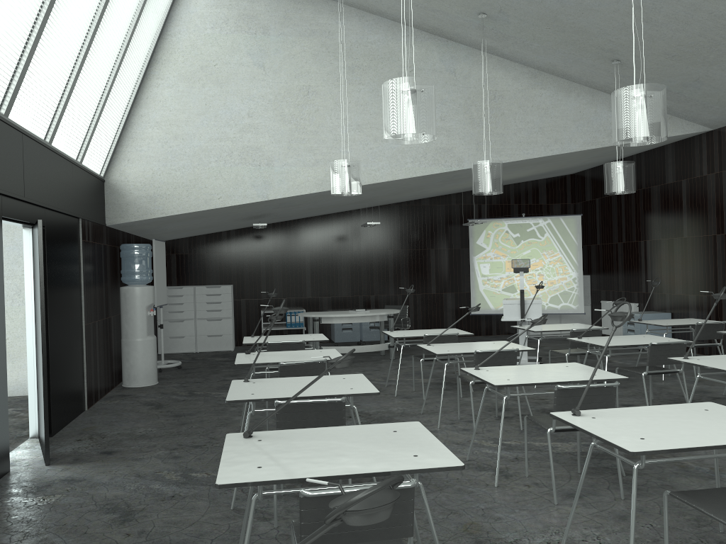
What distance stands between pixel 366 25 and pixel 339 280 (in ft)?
16.9

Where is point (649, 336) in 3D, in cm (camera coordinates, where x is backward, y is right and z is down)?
(-619, 282, 64)

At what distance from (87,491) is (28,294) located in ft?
6.92

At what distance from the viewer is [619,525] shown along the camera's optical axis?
11.0 feet

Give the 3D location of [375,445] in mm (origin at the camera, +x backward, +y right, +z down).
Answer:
(-2621, 52, 723)

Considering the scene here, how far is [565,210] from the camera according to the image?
12854mm

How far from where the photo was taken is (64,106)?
5560 millimetres

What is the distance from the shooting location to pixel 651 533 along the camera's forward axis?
3235 mm

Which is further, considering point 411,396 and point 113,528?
point 411,396

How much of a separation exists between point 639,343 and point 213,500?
394 centimetres

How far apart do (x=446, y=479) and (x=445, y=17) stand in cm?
583

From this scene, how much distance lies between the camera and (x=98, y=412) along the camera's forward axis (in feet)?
20.9

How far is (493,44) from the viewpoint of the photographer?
8138mm

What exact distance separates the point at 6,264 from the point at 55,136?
2.39 meters

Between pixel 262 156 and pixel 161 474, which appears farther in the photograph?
pixel 262 156

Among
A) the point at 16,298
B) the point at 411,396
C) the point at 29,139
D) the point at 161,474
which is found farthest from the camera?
the point at 16,298

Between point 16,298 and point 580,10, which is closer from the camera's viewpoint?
point 580,10

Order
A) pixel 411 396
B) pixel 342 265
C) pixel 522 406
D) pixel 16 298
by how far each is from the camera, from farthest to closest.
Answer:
pixel 342 265, pixel 16 298, pixel 411 396, pixel 522 406

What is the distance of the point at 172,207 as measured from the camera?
301 inches

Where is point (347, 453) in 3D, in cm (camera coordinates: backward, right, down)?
(-251, -6, 73)

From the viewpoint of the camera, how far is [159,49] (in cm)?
772

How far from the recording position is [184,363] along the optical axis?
9.70m

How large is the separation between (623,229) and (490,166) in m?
5.07
